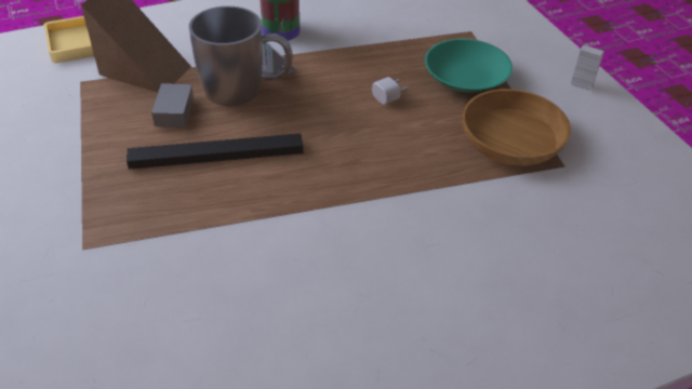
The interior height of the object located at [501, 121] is 0.9 inches.
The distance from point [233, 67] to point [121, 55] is 6.3 inches.
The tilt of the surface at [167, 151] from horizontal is 1 deg.
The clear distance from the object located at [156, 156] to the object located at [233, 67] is 3.0 inches.
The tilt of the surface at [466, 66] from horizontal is 2 deg.
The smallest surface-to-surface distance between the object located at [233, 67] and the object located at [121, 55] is 1.5 inches.
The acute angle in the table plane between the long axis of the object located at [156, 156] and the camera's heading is 80 deg.
